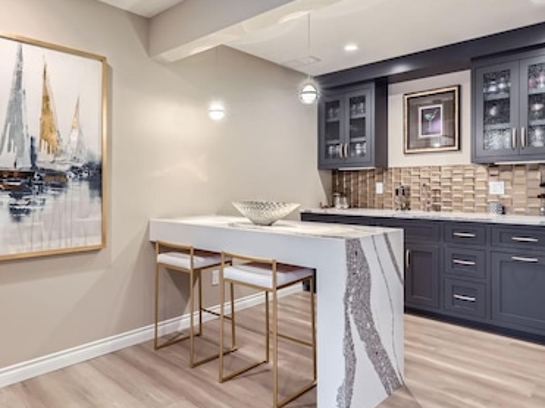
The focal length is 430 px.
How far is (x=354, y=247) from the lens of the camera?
2.19 meters

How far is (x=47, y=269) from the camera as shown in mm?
2795

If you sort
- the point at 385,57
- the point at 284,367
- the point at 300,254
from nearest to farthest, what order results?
the point at 300,254 < the point at 284,367 < the point at 385,57

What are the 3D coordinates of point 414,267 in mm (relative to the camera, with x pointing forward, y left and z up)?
(3971, -1311, -589)

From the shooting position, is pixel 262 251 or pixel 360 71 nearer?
pixel 262 251

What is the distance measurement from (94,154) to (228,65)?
1.62m

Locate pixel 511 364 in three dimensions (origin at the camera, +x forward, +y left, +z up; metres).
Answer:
(2.91, -1.61, -1.08)

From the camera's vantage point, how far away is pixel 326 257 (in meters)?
2.18

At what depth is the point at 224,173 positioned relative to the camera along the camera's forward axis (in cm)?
397

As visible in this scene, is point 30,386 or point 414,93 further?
point 414,93

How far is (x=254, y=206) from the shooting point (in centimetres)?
276

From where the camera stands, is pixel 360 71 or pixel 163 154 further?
pixel 360 71

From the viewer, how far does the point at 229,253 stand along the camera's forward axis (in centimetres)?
264

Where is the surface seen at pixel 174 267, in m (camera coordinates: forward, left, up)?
(3.07, 0.71, -0.46)

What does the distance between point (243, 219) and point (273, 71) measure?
6.14 ft

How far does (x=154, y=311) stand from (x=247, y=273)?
1.18m

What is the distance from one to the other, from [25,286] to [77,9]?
6.17 ft

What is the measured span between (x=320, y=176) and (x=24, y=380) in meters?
3.58

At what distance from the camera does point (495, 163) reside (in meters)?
3.99

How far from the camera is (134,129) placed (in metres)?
3.24

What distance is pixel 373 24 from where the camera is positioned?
336cm

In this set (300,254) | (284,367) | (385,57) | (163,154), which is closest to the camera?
(300,254)

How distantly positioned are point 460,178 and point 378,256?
235cm
